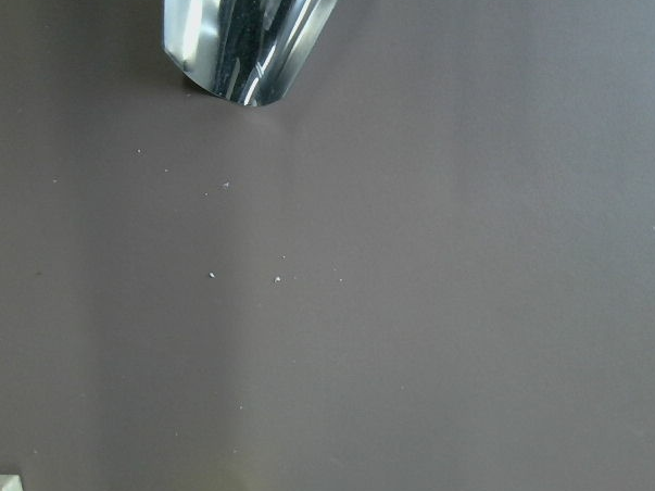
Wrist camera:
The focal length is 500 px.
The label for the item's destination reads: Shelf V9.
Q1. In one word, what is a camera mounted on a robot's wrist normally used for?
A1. Seeing

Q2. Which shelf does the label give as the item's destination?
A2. Shelf V9

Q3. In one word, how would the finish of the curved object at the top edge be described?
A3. Shiny

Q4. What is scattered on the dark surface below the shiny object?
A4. Small pale specks are scattered on the dark surface.

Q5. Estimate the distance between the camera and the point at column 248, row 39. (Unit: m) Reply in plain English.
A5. The point at column 248, row 39 sits 0.264 m from the camera.

